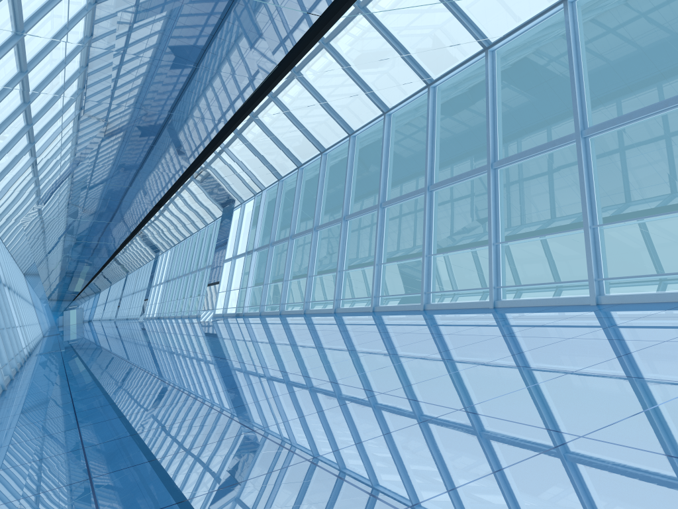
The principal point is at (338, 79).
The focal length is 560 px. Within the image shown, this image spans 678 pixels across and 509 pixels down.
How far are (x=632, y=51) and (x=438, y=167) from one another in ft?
85.4

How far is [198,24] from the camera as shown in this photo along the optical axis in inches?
250

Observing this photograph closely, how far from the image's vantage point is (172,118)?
932cm

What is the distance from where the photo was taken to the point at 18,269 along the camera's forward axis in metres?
18.5

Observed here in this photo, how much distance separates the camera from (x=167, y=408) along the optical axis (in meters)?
5.10

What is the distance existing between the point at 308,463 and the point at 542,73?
5419 cm

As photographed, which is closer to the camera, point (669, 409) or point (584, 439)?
point (584, 439)

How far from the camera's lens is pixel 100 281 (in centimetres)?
5285

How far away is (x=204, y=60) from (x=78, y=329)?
153 ft

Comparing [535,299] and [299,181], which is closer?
[535,299]

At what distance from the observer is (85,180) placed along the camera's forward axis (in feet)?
44.2

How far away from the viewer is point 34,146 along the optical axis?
35.8 ft

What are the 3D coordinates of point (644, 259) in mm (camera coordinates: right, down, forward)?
(26635, 15659, 48863)

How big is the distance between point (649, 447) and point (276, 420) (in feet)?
8.24

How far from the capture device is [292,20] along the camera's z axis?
623 cm

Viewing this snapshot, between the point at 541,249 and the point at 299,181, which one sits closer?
the point at 299,181

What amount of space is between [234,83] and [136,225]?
13713mm

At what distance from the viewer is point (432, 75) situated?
1152 centimetres

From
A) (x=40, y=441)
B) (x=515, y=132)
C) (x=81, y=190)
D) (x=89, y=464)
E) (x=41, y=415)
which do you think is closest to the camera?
(x=89, y=464)

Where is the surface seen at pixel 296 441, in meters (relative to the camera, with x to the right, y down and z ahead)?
(-0.25, 2.17, 3.37)

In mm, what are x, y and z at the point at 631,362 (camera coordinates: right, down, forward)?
(2029, 1955, 3882)

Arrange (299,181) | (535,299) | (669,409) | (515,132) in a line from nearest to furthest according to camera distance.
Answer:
(669,409)
(535,299)
(299,181)
(515,132)

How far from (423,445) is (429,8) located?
16.6 ft
